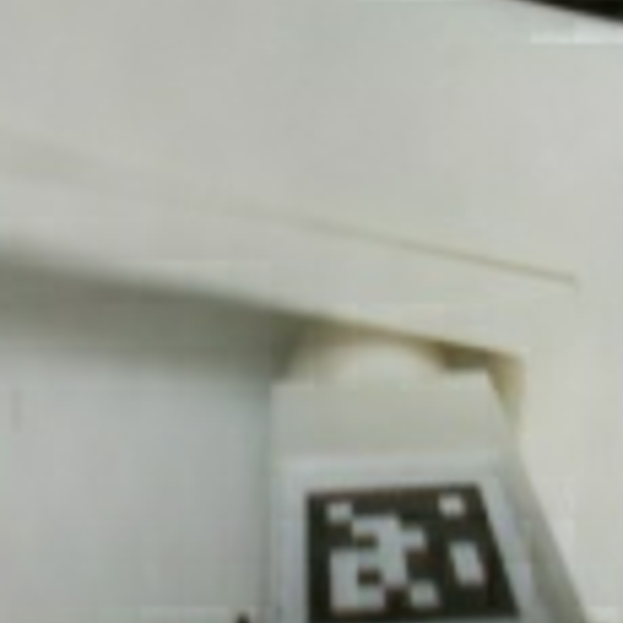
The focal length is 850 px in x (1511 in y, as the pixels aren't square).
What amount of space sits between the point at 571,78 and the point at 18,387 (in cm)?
9.1

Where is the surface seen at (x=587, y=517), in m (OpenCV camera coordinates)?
(0.039, 0.016, 0.120)

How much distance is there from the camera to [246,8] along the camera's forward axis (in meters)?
0.111

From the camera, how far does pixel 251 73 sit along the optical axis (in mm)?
112

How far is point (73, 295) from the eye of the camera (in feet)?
0.465

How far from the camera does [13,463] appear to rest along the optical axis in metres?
0.145

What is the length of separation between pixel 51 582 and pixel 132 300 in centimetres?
3.1

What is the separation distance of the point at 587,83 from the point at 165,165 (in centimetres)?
5.7

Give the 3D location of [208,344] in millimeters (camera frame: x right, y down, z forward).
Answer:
(-17, 3, 143)

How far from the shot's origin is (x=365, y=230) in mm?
115

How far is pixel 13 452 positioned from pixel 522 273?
3.33 inches

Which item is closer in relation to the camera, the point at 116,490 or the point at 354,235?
the point at 354,235

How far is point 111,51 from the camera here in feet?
0.365

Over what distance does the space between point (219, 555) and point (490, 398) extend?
0.053 metres

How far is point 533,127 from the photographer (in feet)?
0.370

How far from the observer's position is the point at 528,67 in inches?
4.40

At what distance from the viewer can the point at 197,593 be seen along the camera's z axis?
0.148 m

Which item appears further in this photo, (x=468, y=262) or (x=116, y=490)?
(x=116, y=490)

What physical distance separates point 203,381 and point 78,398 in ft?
0.067

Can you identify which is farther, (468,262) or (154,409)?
(154,409)

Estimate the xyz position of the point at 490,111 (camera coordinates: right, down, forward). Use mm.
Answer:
(24, -15, 113)
